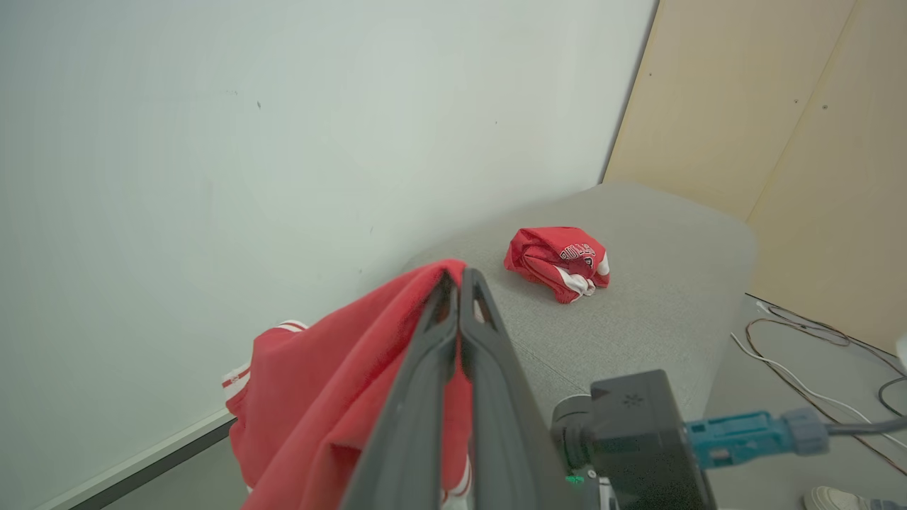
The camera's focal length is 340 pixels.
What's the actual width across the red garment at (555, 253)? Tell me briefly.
The red garment at (555, 253): about 118 millimeters.
